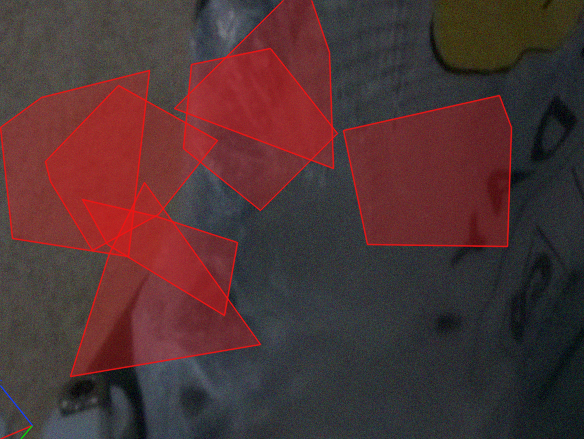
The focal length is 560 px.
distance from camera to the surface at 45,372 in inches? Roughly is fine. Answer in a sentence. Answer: In this image, the depth of the surface at 45,372 is roughly 14 inches.
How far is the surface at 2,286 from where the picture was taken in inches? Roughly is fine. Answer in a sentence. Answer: Measured from the camera, the surface at 2,286 is 15 inches away.
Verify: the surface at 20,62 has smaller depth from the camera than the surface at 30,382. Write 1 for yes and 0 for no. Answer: 0
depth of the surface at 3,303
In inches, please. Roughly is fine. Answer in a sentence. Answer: From the viewpoint of this photo, the surface at 3,303 is 15 inches away.
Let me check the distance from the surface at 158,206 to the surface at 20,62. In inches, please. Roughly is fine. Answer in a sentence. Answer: The surface at 20,62 lies at a distance from the surface at 158,206 of about 5 inches.
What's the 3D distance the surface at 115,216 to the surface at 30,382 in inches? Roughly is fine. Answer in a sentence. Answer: Between the surface at 115,216 and the surface at 30,382, the distance is 3 inches.
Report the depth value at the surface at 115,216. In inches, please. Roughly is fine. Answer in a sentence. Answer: The camera is separated from the surface at 115,216 by 15 inches.
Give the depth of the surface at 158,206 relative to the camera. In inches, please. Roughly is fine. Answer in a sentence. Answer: Looking through the camera, the surface at 158,206 is about 15 inches away.
